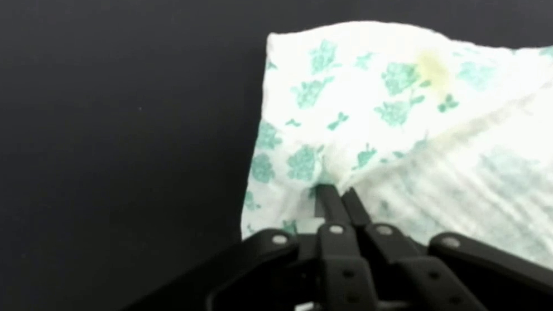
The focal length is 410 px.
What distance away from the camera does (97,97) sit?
0.588ft

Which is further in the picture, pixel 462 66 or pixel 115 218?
pixel 115 218

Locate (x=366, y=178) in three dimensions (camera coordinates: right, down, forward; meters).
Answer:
(0.040, 0.010, 0.181)

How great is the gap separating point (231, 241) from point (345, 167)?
70mm

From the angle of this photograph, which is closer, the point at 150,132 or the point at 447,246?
the point at 447,246

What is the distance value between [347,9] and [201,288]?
126 millimetres

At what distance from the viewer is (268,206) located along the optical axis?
176 mm

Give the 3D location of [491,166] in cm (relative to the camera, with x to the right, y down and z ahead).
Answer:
(9.3, 0.5, 18.1)

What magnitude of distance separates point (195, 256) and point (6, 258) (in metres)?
0.10

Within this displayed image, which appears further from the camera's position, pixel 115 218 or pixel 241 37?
pixel 115 218

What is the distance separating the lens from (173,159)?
0.615 feet

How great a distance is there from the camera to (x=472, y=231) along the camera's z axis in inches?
7.35

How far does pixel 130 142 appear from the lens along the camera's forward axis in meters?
0.18

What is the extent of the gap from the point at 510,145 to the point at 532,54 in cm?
3.8

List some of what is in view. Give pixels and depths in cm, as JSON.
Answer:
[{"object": "cloth", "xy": [368, 87], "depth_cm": 16.7}]

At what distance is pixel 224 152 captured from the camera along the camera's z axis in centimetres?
18.7

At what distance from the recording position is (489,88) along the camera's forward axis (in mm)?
166

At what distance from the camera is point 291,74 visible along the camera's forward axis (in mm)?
167
